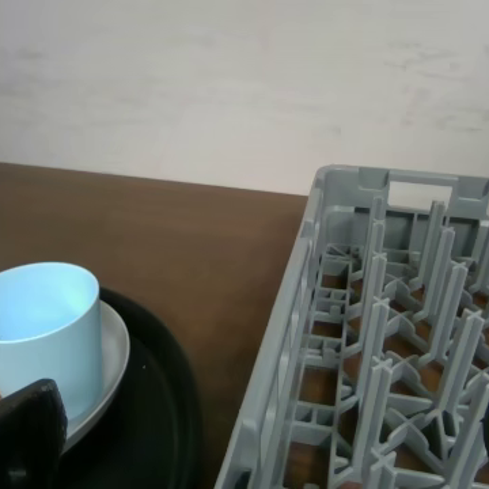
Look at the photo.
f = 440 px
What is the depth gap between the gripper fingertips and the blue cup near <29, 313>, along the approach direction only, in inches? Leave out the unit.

6.7

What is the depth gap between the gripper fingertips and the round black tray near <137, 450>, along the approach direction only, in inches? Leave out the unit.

4.7

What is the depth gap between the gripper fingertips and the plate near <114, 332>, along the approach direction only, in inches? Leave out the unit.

8.1

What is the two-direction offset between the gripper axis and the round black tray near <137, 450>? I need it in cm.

left: 8.3, then down: 15.6

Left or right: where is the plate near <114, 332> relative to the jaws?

left

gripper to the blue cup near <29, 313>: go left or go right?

left

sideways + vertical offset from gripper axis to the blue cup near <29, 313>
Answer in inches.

left: 6.3, then down: 3.6

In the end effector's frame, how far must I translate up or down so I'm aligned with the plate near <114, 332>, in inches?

down: 5.1

